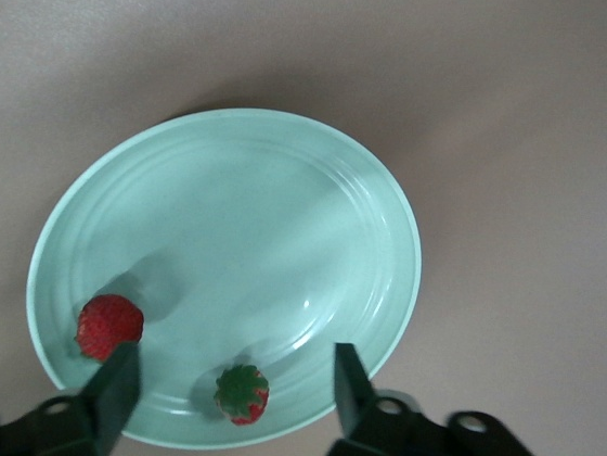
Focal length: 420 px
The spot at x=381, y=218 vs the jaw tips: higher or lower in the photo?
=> Higher.
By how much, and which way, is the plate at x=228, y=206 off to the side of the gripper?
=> Left 0.8 centimetres.
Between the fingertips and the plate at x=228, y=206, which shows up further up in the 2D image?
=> The plate at x=228, y=206.
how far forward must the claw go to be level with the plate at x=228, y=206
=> 5.5 centimetres.
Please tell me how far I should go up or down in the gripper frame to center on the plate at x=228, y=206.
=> Up 5.4 centimetres.
